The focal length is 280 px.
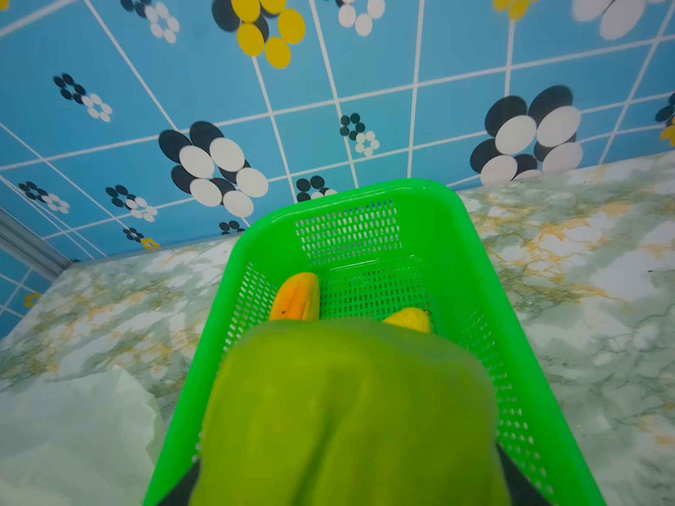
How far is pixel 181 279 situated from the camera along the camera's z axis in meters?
0.491

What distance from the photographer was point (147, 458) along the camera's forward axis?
247 millimetres

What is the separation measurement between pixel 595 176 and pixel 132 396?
0.604m

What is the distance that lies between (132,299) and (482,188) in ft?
1.966

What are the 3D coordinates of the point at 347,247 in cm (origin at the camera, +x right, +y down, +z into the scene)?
(1.6, -0.8, 38.4)

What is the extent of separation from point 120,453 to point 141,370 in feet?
0.555

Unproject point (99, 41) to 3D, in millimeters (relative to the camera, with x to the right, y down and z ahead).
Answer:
(-302, -252, 366)

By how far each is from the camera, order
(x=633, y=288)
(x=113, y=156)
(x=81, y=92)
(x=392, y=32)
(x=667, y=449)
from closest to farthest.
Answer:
(x=667, y=449)
(x=633, y=288)
(x=392, y=32)
(x=81, y=92)
(x=113, y=156)

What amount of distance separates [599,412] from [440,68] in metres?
0.377

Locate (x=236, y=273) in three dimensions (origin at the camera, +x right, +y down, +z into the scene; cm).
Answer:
(-11.1, 2.0, 32.1)

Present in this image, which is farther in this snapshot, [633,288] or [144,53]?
[144,53]

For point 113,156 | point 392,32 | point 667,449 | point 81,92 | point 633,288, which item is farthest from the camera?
point 113,156

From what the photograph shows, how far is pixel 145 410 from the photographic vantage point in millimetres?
268

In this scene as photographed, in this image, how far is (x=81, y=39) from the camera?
0.366 meters

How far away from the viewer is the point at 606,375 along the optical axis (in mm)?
237

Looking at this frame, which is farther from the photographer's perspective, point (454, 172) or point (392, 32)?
point (454, 172)

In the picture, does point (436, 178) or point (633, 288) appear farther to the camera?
point (436, 178)

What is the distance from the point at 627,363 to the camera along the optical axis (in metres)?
0.237

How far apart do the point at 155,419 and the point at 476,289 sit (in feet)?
0.992

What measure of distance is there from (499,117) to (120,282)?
68.5 cm

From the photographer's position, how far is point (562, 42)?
12.69 inches

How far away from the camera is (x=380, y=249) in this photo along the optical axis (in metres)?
0.380

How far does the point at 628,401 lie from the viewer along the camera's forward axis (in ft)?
0.728
